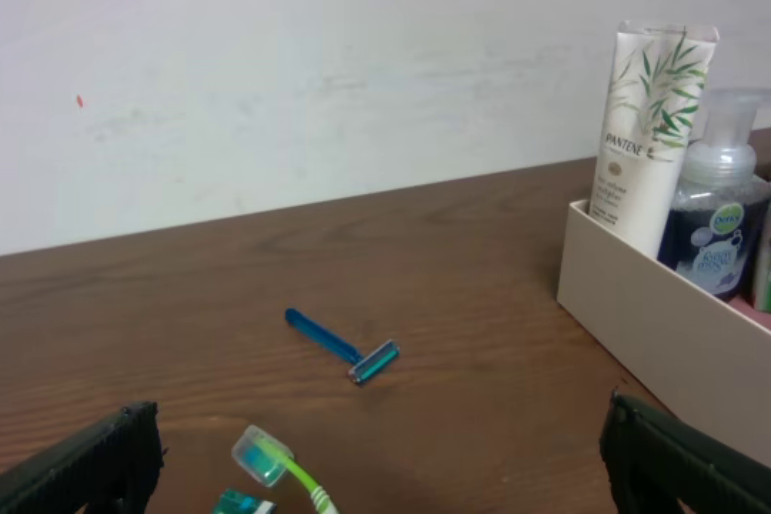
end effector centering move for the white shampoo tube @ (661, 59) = right: 0.17 m; up: 0.06 m
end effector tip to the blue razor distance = 0.24 m
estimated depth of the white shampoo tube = 0.26 m
